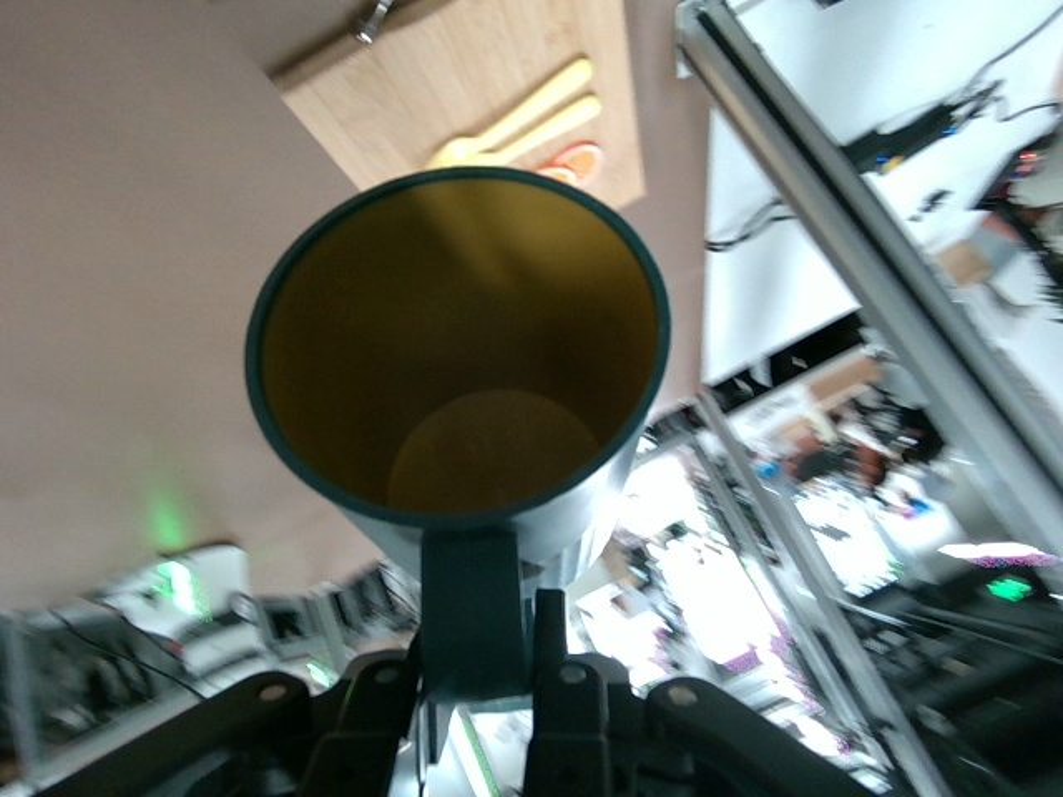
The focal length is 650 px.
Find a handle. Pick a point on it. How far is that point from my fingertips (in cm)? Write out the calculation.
Where the fingertips would meet: at (496, 648), depth ≈ 16.4 cm
Handle: at (472, 605), depth ≈ 11.0 cm
Ahead = object depth − fingertip depth = 11.0 − 16.4 = -5.4 cm
Right of the fingertips ≈ -0.1 cm
Down from the fingertips ≈ -2.8 cm
Straight-line distance = √(ahead² + right² + down²) = √((-5.4)² + (-0.1)² + (-2.8)²) = 6.1 cm
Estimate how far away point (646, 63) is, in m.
0.545
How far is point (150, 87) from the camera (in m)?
0.382
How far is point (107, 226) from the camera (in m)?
0.454
